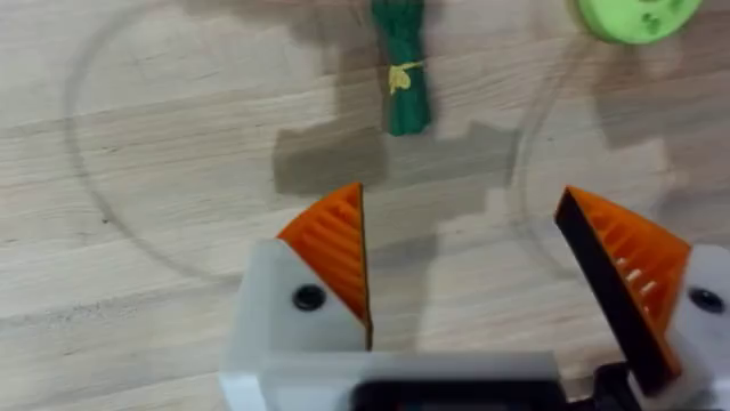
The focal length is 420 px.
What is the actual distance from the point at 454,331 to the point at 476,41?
0.755 feet

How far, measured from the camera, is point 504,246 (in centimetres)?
33.9

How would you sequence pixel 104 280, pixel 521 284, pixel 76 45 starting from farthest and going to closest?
pixel 521 284
pixel 104 280
pixel 76 45

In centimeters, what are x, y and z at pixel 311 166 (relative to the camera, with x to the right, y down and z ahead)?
(-3.7, -3.2, 30.5)

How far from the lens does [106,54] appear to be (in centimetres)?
27.5

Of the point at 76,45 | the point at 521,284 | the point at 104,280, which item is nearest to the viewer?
the point at 76,45

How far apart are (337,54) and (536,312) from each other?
0.873 ft

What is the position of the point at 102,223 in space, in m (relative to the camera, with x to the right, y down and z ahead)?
(-0.184, 0.009, 0.295)

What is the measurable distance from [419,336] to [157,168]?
0.788 feet

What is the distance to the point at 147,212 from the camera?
0.977 feet

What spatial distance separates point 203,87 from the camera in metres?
0.287

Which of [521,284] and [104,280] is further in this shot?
[521,284]

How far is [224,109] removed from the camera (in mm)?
291

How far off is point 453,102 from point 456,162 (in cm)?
4.5

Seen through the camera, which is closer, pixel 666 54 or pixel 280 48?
pixel 280 48

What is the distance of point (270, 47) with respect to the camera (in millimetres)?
287

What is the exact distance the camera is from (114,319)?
310 millimetres

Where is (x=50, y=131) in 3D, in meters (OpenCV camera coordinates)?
(-0.210, -0.053, 0.280)

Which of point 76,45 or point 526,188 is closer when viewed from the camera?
point 76,45

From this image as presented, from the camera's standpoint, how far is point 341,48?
0.961 feet

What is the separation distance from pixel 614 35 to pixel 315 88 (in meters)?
0.212

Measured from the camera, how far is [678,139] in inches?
13.29

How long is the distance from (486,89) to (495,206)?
0.296 ft
